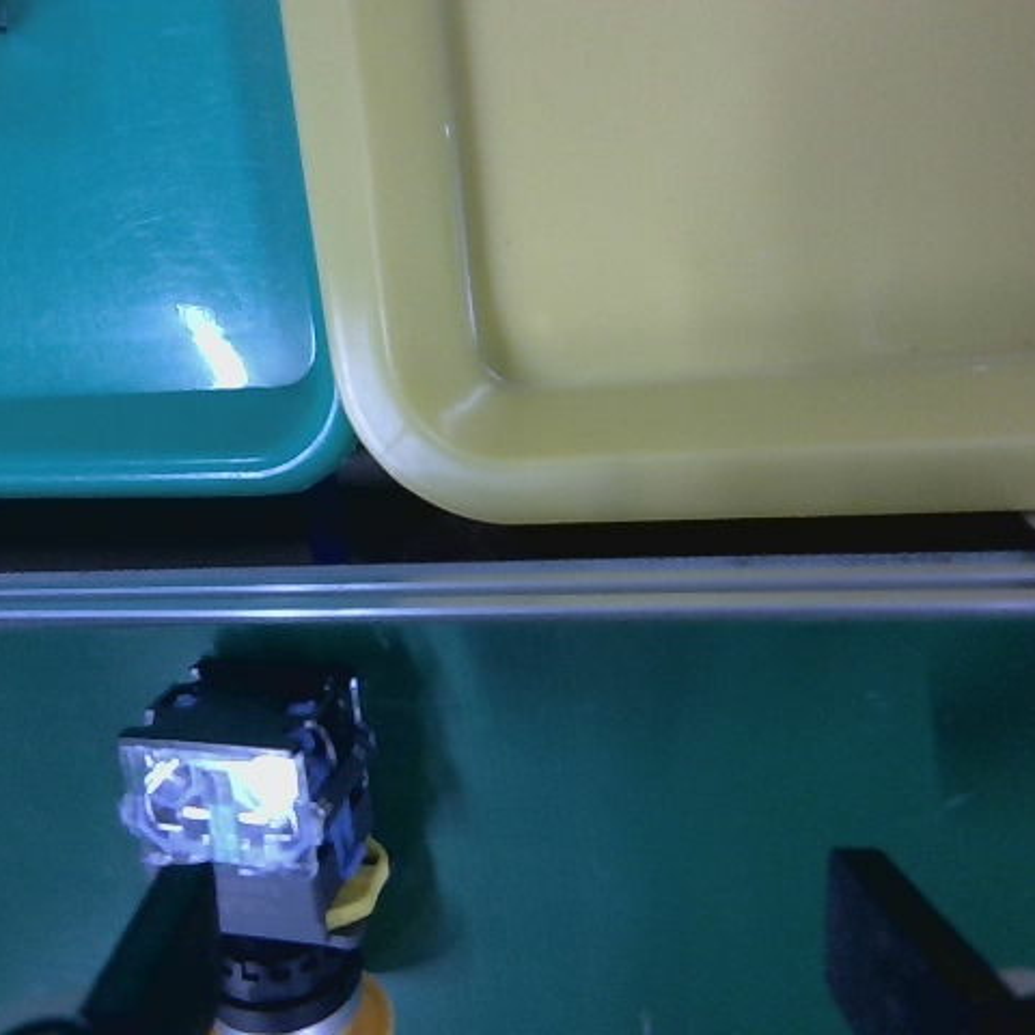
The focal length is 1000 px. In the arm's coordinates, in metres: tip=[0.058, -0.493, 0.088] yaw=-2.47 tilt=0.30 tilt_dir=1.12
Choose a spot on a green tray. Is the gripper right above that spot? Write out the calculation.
Green tray: at (29, 242)
Spot straight below the gripper: (541, 806)
Error right in the picture: about -0.141 m
Error up in the picture: about 0.104 m
Picture right, in the arm's axes = (cos(yaw), sin(yaw)) = (cos(-2.47), sin(-2.47)) = (-0.783, -0.622)
Picture up, in the arm's axes = (-sin(yaw), cos(yaw)) = (0.622, -0.783)
Move = error right * picture right + error up * picture up = -0.141 * (-0.783, -0.622) + 0.104 * (0.622, -0.783) = (0.175, 0.006) m
New position = tip + move = (0.058, -0.493) + (0.175, 0.006) = (0.233, -0.487) m
Distance to move = sqrt(0.175^2 + 0.006^2) = 0.175 m
Lined up (within 0.02 m)? 0.175 >= 0.02, so no
